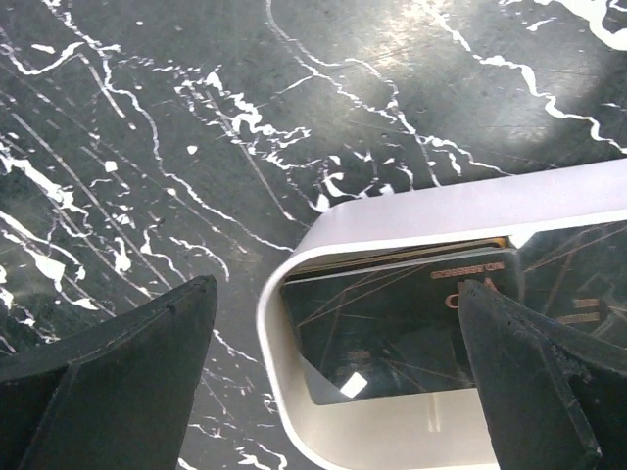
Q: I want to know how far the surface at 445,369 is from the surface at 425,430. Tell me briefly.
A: 4.0 centimeters
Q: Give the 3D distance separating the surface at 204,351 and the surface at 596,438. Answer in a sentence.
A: That's roughly 11.1 centimeters.
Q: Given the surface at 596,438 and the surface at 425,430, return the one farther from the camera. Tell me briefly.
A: The surface at 425,430, by depth.
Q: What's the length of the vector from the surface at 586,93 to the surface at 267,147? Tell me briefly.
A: About 15.1 centimeters, straight-line.
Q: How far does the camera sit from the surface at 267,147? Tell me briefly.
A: Roughly 21.8 centimeters from the viewpoint.
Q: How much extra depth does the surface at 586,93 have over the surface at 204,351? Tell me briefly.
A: Looks like 4.2 centimeters.
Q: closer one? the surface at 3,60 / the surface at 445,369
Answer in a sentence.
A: That would be the surface at 445,369.
